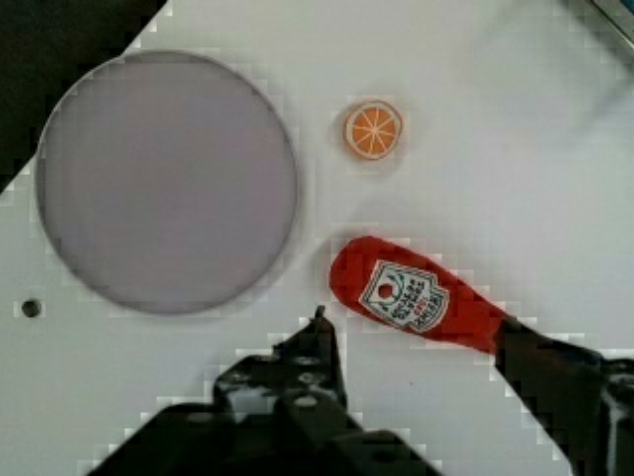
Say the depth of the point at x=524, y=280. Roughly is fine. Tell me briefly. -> Close to 61 centimetres.
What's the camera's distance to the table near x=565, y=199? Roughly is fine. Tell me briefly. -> Somewhere near 61 centimetres.
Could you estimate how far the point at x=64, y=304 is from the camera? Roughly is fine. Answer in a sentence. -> I'd say 56 centimetres.
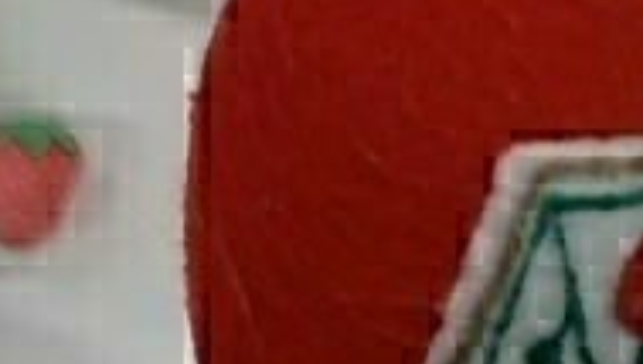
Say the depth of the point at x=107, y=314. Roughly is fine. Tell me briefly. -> Close to 43 centimetres.
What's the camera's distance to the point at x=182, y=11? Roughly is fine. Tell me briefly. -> Somewhere near 45 centimetres.
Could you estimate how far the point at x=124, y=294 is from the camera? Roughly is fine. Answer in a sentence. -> I'd say 43 centimetres.
